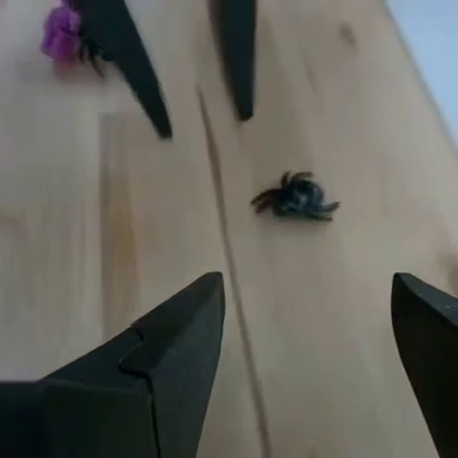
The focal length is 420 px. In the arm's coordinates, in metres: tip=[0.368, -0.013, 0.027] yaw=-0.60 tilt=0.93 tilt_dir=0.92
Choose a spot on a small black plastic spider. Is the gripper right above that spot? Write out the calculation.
Small black plastic spider: pixel (295, 201)
Where the gripper would land: (300, 337)
Error right in the picture ≈ -0.001 m
Error up in the picture ≈ 0.053 m
Picture right, in the arm's axes = (cos(yaw), sin(yaw)) = (cos(-0.60), sin(-0.60)) = (0.825, -0.565)
Picture up, in the arm's axes = (-sin(yaw), cos(yaw)) = (0.565, 0.825)
Move = error right × picture right + error up × picture up = -0.001 × (0.825, -0.565) + 0.053 × (0.565, 0.825) = (0.029, 0.044) m
New position = tip + move = (0.368, -0.013) + (0.029, 0.044) = (0.397, 0.031) m
Length of the move = √(0.029² + 0.044²) = 0.053 m
Lined up (within 0.02 m)? 0.053 ≥ 0.02, so no
